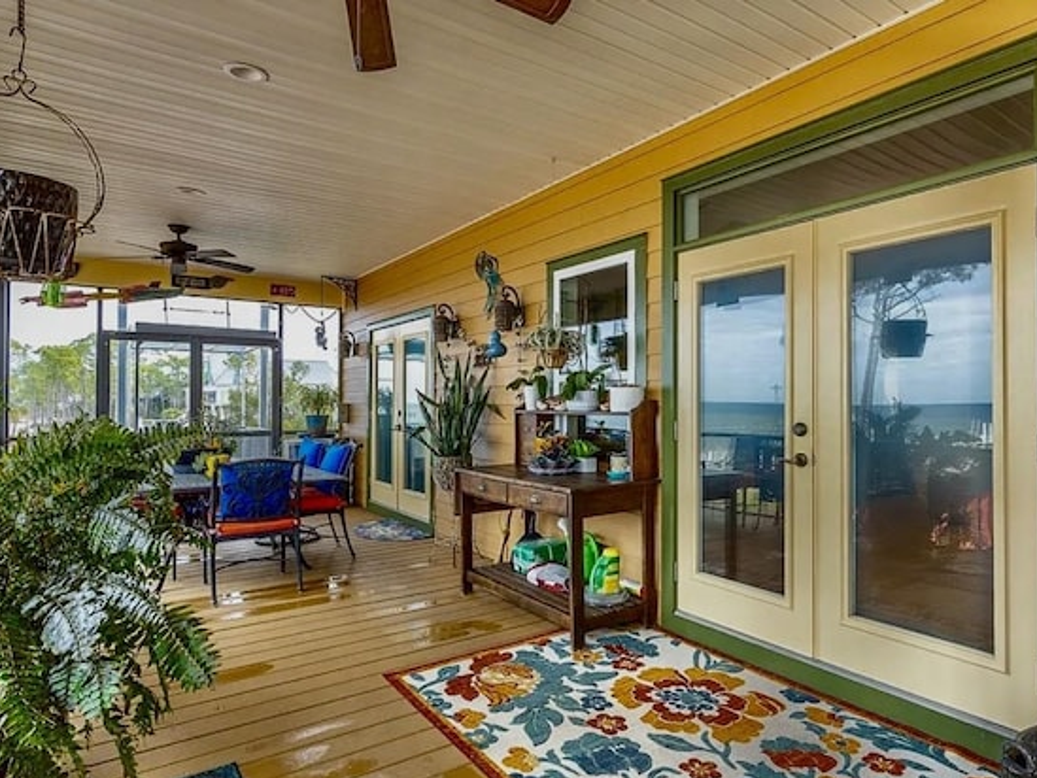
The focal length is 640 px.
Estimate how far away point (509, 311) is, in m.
4.77
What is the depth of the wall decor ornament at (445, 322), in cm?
567.2
